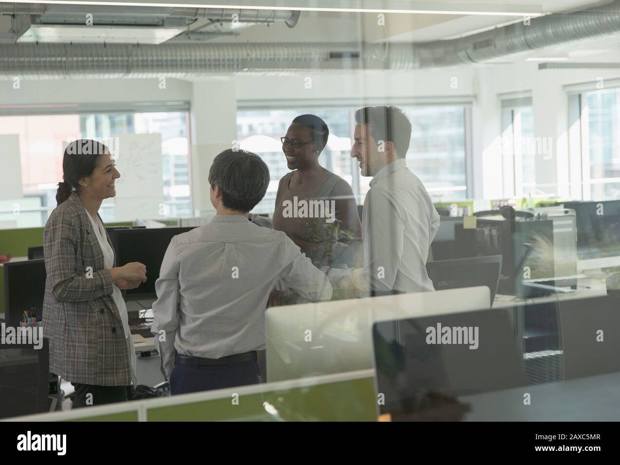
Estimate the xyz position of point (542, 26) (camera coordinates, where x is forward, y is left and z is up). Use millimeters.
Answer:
(3264, -1173, 1039)

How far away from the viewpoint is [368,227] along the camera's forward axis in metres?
2.95

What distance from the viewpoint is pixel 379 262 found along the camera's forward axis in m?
2.68

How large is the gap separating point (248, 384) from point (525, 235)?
2.18m

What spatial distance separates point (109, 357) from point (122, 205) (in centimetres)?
616

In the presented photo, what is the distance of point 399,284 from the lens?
8.01 feet

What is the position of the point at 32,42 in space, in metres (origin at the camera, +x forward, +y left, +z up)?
(6.12, 2.62, 1.80)

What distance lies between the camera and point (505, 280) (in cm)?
323

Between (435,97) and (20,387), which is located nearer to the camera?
(20,387)

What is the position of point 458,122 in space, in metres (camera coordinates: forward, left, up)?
(8.39, -1.93, 1.42)

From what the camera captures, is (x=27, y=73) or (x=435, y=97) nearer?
(x=27, y=73)

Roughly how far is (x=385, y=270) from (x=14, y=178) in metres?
6.26

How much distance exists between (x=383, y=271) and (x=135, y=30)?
10.4ft

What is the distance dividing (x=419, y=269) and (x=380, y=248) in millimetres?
334

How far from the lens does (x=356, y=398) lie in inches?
53.2

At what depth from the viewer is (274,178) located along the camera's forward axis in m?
8.39

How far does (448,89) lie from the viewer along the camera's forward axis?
833cm

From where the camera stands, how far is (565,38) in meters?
3.35

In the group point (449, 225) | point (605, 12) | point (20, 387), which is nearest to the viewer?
point (20, 387)

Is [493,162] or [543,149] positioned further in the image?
[493,162]

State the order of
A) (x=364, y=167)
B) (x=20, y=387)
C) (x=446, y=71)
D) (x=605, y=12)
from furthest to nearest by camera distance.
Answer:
(x=446, y=71)
(x=605, y=12)
(x=364, y=167)
(x=20, y=387)

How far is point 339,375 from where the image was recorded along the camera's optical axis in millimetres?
1347

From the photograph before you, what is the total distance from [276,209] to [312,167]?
0.24m
